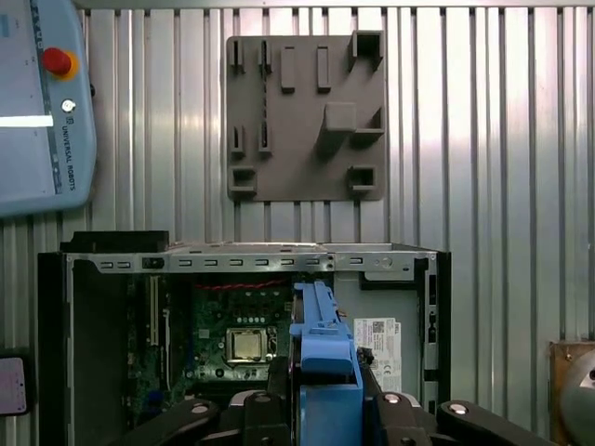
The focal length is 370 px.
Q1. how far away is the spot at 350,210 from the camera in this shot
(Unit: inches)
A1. 19.2in or so.

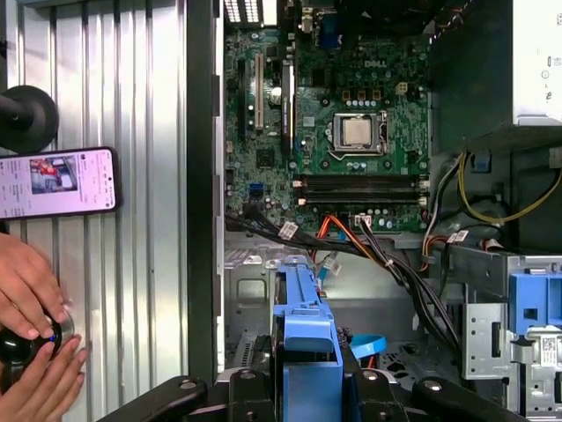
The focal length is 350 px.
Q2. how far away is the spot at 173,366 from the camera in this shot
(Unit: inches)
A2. 17.0in or so.

